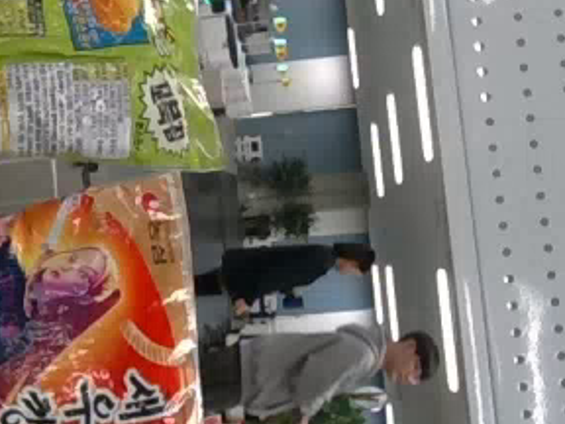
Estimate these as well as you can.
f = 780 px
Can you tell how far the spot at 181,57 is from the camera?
Roughly 49.1 centimetres from the viewpoint.
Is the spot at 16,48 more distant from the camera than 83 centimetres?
No.
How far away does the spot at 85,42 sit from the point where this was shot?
Estimated at 43.8 centimetres.
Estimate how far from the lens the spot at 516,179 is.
That's 48.0 centimetres.
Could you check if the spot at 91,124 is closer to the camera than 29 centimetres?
No.
